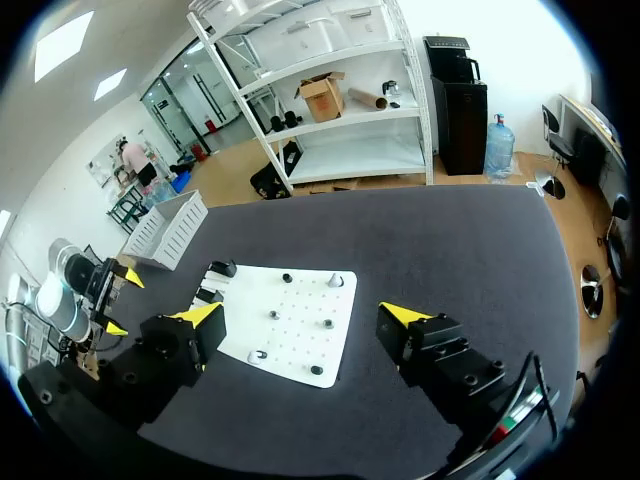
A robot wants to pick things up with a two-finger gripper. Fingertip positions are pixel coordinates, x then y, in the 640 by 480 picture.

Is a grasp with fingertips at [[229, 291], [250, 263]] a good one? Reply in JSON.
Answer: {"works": false, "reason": "misses"}

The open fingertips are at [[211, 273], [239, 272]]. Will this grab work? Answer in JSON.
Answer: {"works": true}

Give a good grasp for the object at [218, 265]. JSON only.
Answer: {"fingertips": [[210, 275], [243, 267]]}

